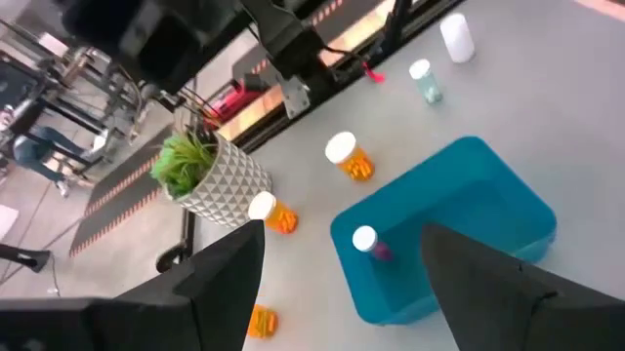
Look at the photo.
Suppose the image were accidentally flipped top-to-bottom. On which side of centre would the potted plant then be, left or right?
left
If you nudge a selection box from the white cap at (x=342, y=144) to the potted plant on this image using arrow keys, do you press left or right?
left
